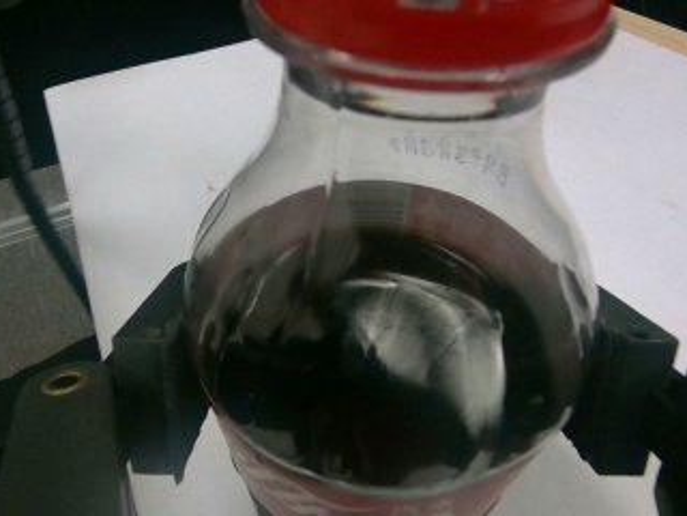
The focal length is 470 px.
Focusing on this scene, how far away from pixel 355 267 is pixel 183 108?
0.343 m

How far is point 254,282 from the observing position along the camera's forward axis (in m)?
0.070

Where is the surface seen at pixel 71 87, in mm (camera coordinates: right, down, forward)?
(-234, -147, 391)

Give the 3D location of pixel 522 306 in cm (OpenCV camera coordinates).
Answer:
(2.6, 0.7, 7.0)

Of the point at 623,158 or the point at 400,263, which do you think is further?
the point at 623,158

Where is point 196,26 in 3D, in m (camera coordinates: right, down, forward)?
(-0.199, -0.312, 0.621)

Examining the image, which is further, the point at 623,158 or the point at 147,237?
the point at 623,158

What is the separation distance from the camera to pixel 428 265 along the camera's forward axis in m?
0.067

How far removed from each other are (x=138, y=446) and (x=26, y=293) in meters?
1.196

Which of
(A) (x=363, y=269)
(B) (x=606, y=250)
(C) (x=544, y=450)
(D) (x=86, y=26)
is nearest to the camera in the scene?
(A) (x=363, y=269)

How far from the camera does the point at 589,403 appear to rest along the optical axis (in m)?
0.082

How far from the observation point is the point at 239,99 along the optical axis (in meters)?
0.369

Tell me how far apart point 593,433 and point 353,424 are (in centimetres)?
4.4

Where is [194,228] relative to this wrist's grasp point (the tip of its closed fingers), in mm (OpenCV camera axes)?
(-92, -23, 157)

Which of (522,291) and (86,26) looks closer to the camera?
(522,291)

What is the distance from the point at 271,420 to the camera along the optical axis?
6.9cm

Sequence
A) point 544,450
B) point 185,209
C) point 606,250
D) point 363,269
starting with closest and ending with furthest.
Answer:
point 363,269
point 544,450
point 606,250
point 185,209

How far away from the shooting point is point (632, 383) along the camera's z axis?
0.252 feet

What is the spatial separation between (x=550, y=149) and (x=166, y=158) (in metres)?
0.259

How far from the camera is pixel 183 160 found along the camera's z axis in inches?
12.42

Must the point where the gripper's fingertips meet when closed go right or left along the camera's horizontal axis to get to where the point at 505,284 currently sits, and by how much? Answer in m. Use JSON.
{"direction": "right", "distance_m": 0.019}

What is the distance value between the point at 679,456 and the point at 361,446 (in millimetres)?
45

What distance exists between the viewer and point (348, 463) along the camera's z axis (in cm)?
6.7

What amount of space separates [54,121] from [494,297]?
393mm

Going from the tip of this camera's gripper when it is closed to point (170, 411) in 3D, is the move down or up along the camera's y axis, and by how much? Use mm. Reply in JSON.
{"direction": "down", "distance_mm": 18}

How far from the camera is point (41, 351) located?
946mm

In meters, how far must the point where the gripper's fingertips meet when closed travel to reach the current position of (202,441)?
0.114
